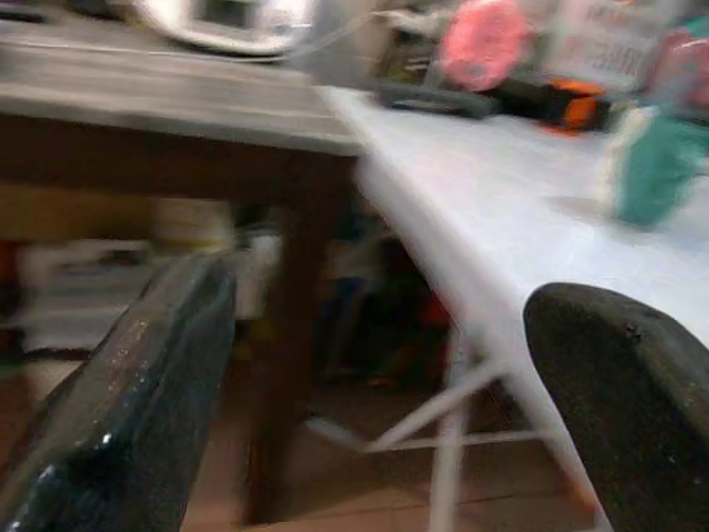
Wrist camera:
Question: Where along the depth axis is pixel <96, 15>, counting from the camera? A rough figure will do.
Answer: 0.92 meters

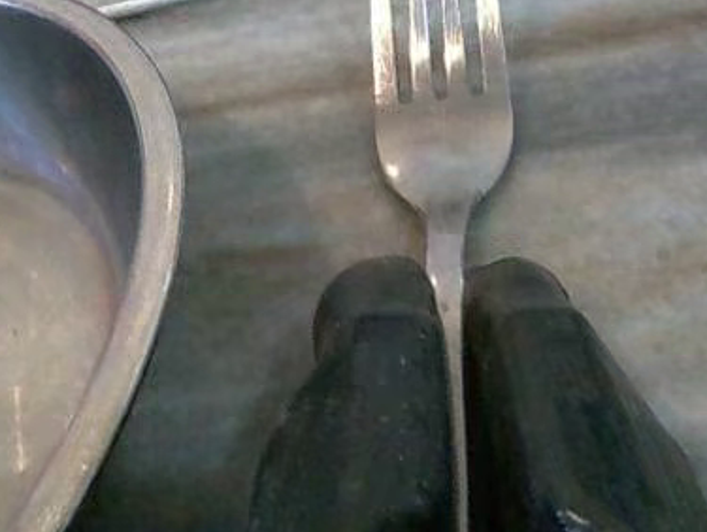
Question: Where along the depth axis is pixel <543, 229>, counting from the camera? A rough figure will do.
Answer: 0.11 meters

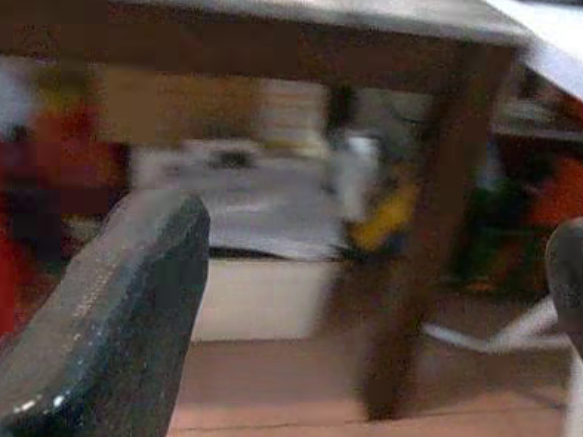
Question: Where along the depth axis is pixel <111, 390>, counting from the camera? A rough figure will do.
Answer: 0.07 meters

